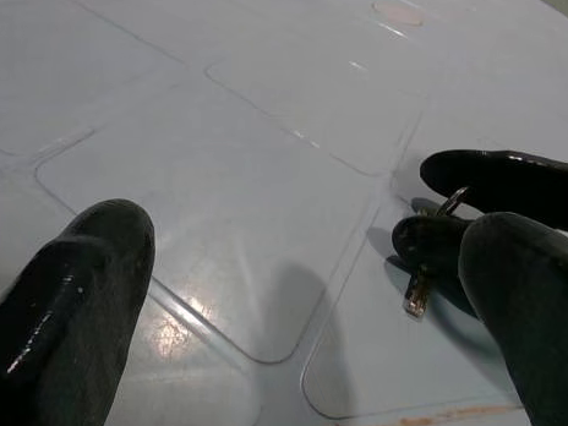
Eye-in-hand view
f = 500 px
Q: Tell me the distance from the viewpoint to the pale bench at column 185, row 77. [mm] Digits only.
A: 234
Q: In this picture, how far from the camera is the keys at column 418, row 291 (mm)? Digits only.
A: 168
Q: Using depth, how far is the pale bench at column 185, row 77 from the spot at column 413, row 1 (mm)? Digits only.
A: 348
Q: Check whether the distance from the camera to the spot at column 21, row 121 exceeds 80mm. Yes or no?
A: yes
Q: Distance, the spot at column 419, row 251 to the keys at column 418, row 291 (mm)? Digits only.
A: 15
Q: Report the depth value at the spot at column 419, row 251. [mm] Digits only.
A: 175
